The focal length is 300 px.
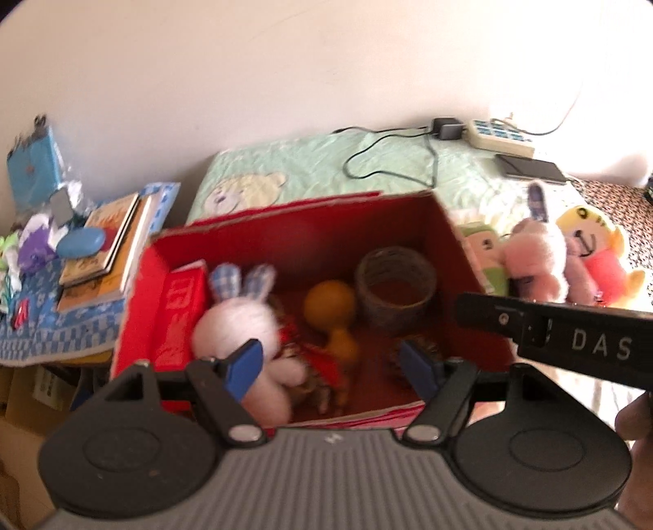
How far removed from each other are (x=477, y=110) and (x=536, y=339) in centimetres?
72.9

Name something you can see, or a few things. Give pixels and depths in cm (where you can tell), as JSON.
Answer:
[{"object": "power strip", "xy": [502, 136], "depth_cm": 56.1}, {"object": "orange gourd", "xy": [330, 304], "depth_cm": 30.4}, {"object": "dark phone", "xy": [530, 167], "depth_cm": 53.1}, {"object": "white bunny", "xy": [236, 321], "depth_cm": 24.1}, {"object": "charger cable", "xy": [388, 150]}, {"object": "woven ring", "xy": [396, 285]}]

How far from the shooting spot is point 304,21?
0.441 metres

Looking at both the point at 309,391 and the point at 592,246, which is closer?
the point at 309,391

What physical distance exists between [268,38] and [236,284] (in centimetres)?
49.9

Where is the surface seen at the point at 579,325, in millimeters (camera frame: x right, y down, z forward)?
(69, 16, 65)

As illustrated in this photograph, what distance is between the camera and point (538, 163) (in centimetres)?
54.2

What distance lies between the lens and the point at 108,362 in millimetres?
353

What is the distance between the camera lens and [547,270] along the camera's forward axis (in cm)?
26.2

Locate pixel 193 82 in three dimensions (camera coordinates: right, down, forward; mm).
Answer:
(-304, -401, 499)

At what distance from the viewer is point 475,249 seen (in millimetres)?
316

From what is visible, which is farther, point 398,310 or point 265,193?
point 265,193

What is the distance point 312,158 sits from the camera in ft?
1.904

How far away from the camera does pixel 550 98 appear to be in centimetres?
56.5

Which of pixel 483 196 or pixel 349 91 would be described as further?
pixel 349 91

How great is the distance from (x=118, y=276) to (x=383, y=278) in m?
0.423

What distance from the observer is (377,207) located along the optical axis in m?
0.290

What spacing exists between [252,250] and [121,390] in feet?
0.809
